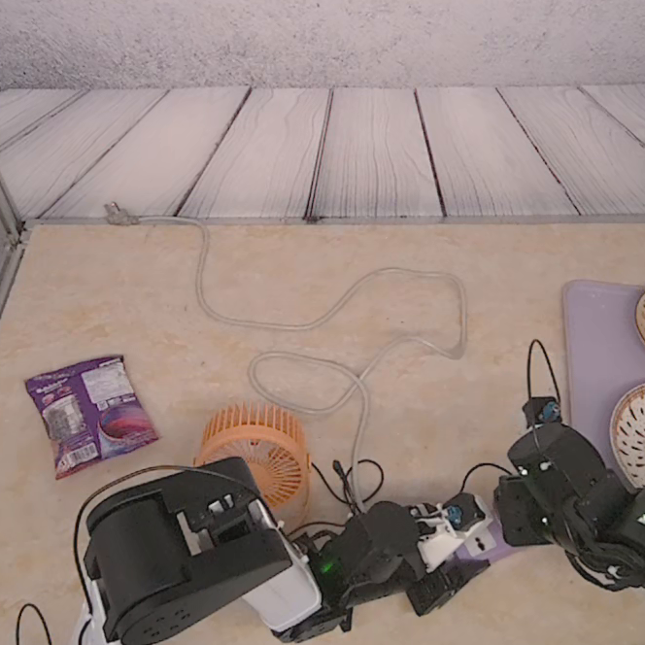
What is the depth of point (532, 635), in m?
0.82
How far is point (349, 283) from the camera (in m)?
1.15
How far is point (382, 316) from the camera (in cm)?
111.5
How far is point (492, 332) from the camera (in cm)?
109.0
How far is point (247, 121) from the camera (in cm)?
112.4
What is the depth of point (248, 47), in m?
1.03
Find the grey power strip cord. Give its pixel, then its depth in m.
(287, 374), 1.045 m
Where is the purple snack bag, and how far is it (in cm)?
(93, 411), 97.1 cm
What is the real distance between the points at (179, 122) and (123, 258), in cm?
24.5
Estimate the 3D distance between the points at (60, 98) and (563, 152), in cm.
77.9
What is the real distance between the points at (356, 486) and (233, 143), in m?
0.56
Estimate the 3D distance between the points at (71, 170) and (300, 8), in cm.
47.0
